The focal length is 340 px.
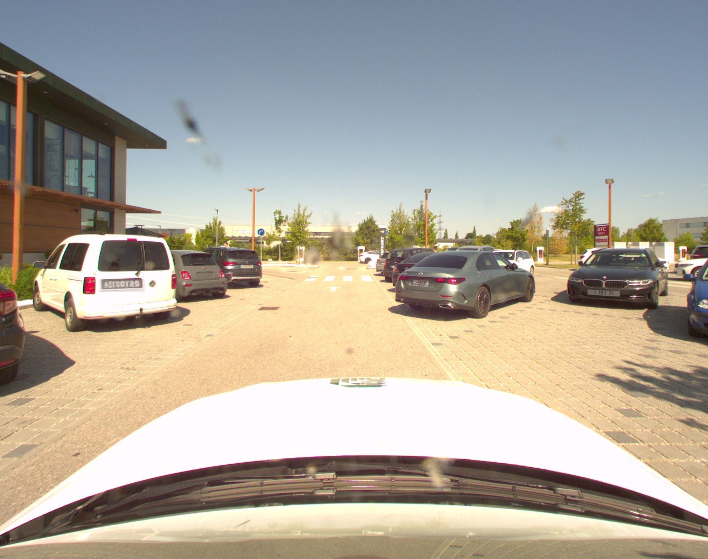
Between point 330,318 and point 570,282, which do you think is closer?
point 330,318

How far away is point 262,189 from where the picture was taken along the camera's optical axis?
24855 mm

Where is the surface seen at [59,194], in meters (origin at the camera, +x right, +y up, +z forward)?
(-14.11, 4.05, 15.94)

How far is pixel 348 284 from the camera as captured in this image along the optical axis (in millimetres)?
15364

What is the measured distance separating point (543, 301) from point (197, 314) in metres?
9.23

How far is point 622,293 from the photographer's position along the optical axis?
27.3 feet

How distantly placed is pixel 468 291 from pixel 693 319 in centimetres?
349

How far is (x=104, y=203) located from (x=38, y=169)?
327 cm

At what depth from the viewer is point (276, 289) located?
535 inches

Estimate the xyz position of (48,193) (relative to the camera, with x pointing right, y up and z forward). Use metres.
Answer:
(-14.48, 4.05, 15.76)

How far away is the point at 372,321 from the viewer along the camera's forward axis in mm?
7345

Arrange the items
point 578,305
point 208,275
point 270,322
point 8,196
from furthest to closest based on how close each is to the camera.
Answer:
point 8,196 → point 208,275 → point 578,305 → point 270,322

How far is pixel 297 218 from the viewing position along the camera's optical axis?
88.4 ft

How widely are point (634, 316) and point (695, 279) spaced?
155cm

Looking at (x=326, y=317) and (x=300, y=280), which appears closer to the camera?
(x=326, y=317)

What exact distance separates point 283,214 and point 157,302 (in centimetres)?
3441

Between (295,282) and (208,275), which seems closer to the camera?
(208,275)

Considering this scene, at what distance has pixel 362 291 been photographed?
12.5 meters

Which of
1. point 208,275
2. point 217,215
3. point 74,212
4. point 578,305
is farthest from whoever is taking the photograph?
point 217,215

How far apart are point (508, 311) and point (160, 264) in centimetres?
779

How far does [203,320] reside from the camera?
7658 mm

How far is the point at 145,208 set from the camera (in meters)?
22.7

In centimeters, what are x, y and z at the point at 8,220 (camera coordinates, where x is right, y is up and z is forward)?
(-1574, 268, 1524)
